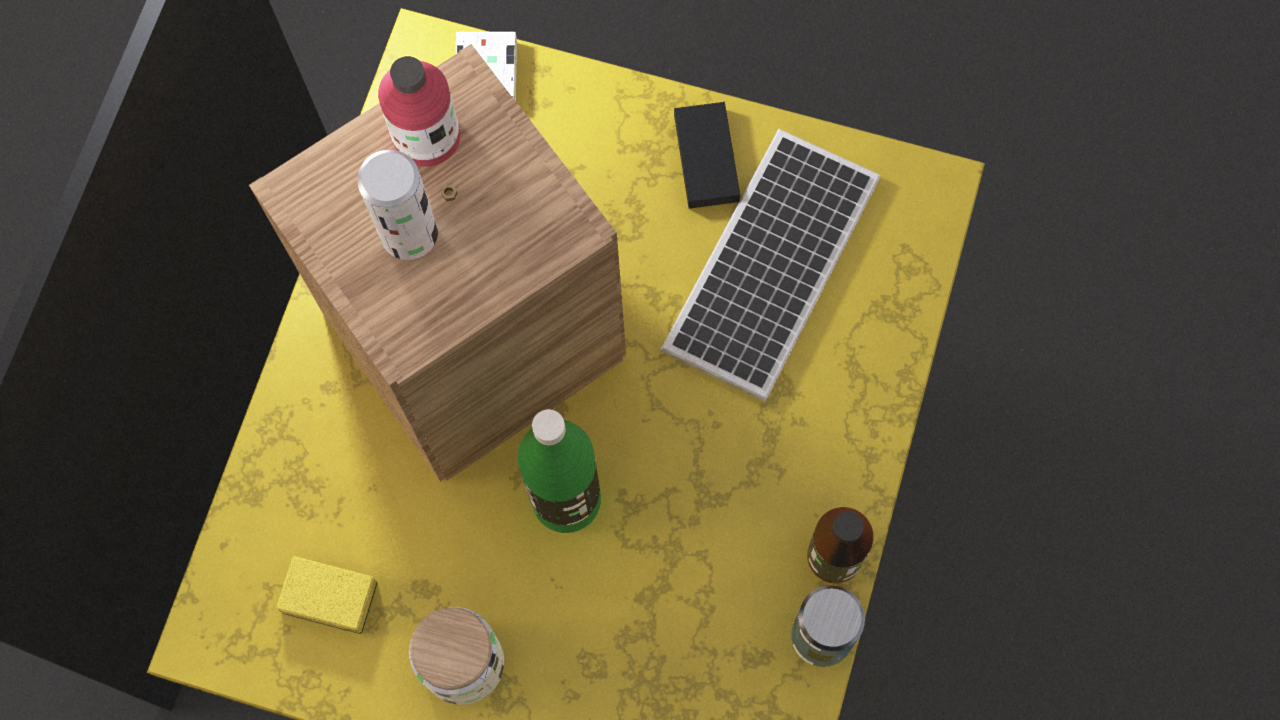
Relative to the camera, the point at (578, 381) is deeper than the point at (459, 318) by 0.33 meters.
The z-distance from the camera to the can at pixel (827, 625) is 1.75 meters.
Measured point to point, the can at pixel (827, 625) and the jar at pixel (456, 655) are 0.37 meters apart.
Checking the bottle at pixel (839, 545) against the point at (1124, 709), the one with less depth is the bottle at pixel (839, 545).
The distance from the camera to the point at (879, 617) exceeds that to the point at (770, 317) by 0.70 meters.
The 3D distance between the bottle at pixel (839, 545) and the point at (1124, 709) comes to 1.05 meters.
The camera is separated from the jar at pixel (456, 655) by 1.75 meters.
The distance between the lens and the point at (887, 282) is 1.99 meters.
